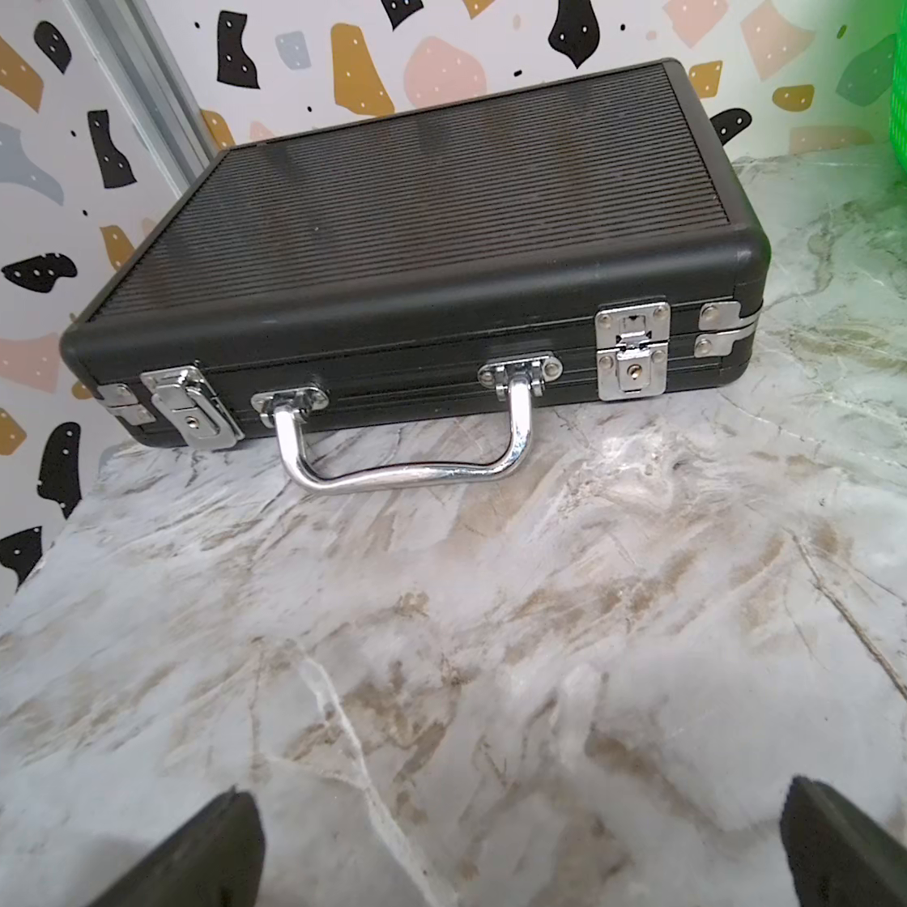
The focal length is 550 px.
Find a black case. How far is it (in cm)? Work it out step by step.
Pixel: (367, 257)
Edges: (60, 344), (751, 211)
Apparent size = √((751 - 60)² + (344 - 211)²) = 704 px
Physical size ≈ 28.6 cm
Distance from the camera = focal length · physical size / apparent size = 550 · 28.6 / 704 = 22.3 cm
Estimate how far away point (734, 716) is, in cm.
16.0
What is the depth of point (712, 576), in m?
0.188
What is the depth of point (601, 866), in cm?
14.4
